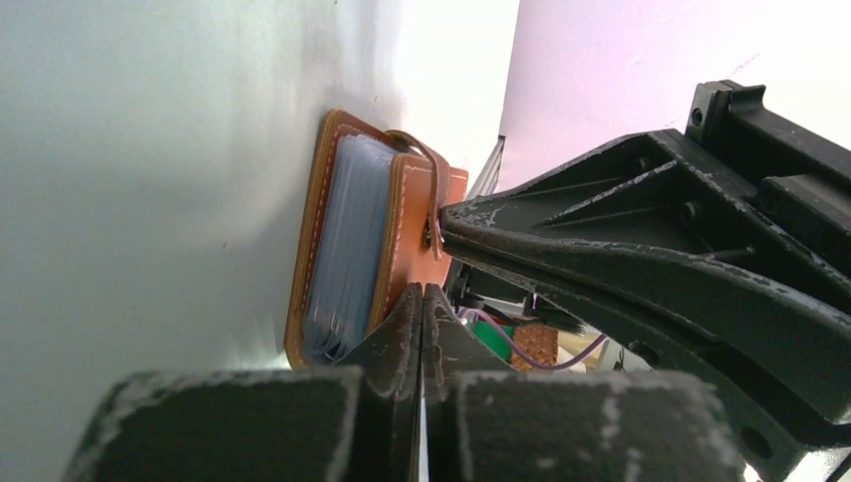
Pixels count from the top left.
(1) Is the strap at pixel (397, 136) within a radius of 2.8 centimetres around the gripper fingertips? Yes or no?
Solution: No
(2) Where does the card holder at pixel (402, 260) sit laterally compared with the fingertips? (in centimeters) Reply in plain English.
Solution: 0.5 centimetres to the left, roughly.
